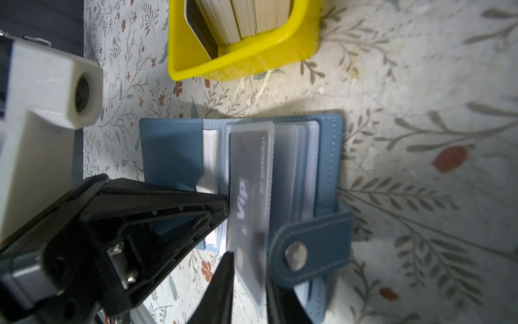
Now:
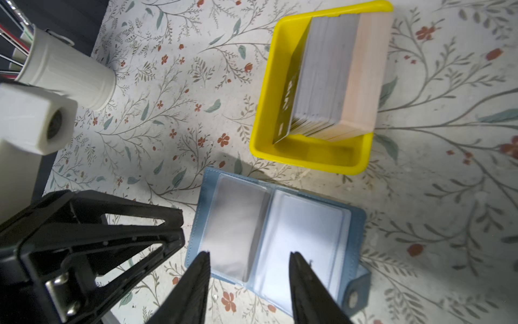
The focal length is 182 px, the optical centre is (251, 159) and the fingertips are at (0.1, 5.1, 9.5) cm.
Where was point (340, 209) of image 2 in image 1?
[302, 123]
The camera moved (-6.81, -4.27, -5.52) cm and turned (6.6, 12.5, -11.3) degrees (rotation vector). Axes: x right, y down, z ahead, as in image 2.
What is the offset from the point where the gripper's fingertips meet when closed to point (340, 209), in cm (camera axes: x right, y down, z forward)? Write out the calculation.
Same point in image 1: (302, 123)
Lens distortion: small
Corrected for the turn = (302, 123) rotated by (-6.6, -12.5, 11.3) degrees = (265, 152)
Parallax in x = 265 − 340 = -75 px
Pixels from centre = 265 − 251 = 14 px
Depth = (focal length × move right − pixels from centre × move ahead) / parallax = (182 × (-6.81) − 14 × (-5.52)) / (-75) = (-1239.42 − (-77.28)) / (-75) = -1162.14 / (-75) = 15.5 cm
Right of the camera ≈ 7.7 cm
Down from the camera ≈ 4.0 cm
From the fingertips = (right, down, depth) − fingertips = (7.7, 4.0, 15.5) − (0.1, 5.1, 9.5) = (7.6, -1.1, 6.0) cm
Is that point where the fingertips would close? no
